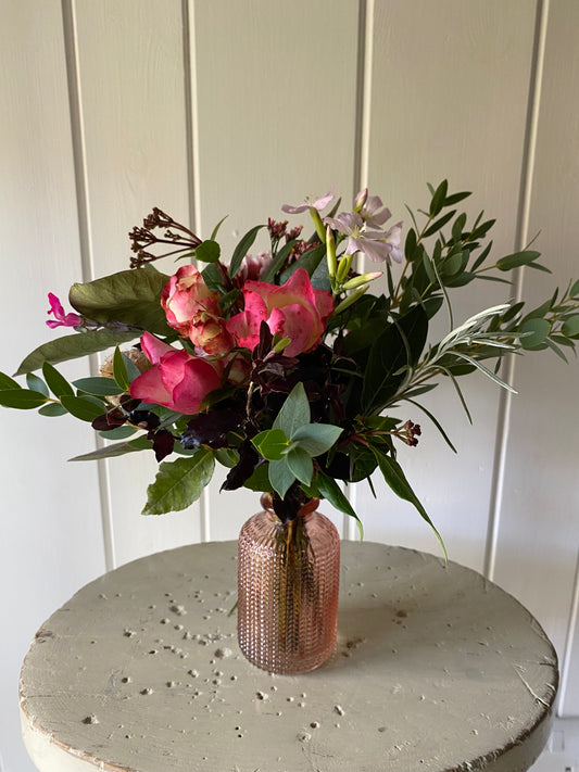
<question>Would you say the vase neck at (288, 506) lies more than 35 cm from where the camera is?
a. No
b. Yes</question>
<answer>b. Yes</answer>
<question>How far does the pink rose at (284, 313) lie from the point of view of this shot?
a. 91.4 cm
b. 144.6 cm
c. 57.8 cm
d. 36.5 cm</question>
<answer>c. 57.8 cm</answer>
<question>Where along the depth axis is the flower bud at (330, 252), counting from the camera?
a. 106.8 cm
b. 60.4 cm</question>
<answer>b. 60.4 cm</answer>
